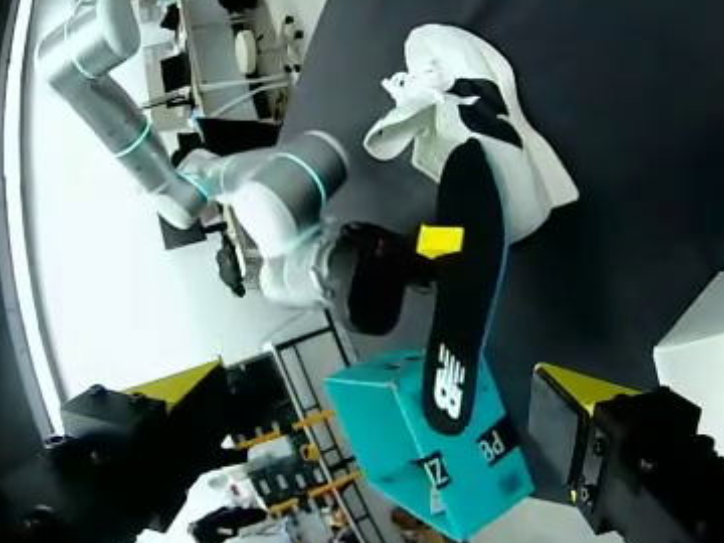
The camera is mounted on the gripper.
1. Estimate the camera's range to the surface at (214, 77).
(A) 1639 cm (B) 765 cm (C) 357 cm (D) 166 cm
(C) 357 cm
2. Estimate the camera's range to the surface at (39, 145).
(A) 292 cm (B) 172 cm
(A) 292 cm
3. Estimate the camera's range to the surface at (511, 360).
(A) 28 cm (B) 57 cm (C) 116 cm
(B) 57 cm
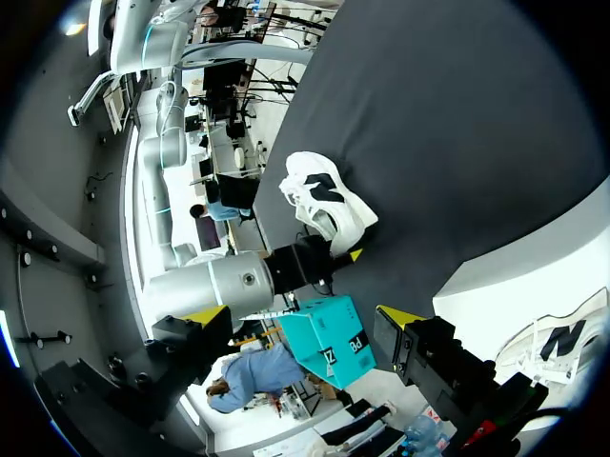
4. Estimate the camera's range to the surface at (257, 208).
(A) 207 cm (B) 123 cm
(B) 123 cm
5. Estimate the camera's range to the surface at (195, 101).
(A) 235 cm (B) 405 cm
(A) 235 cm
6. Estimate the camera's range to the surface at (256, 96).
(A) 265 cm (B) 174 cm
(A) 265 cm
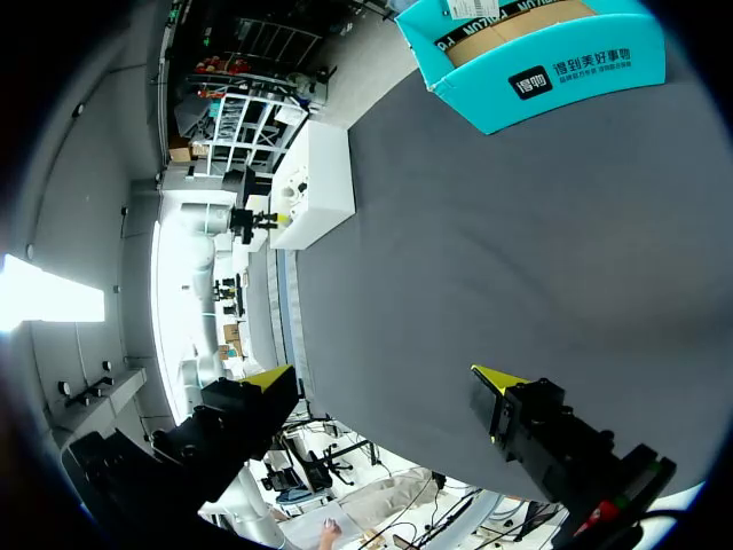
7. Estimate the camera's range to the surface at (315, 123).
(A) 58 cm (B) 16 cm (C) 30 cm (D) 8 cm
(A) 58 cm
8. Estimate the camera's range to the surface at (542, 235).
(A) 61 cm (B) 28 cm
(B) 28 cm
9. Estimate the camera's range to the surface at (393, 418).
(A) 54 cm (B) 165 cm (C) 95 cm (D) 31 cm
(A) 54 cm
